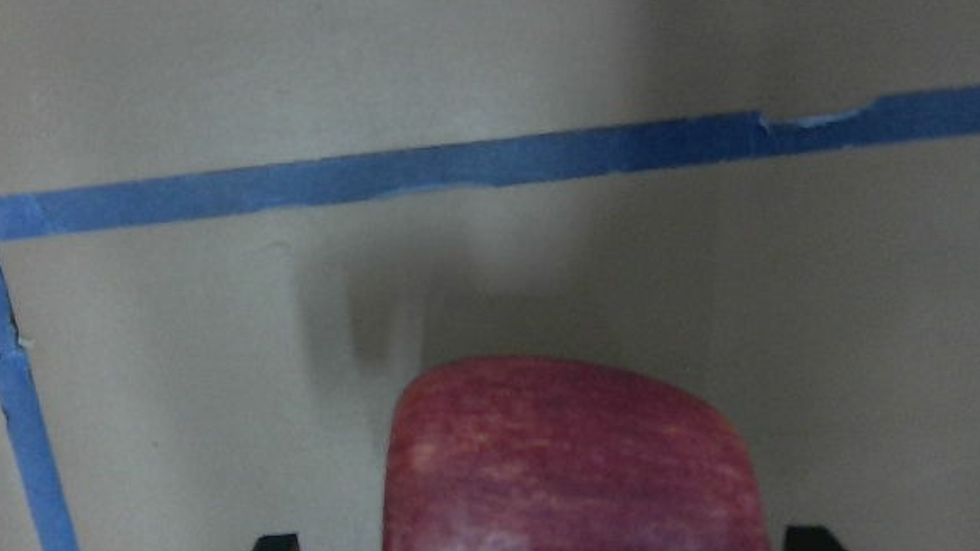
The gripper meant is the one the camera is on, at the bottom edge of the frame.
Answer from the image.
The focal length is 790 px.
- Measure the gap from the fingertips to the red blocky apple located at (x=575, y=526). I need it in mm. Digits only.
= 40
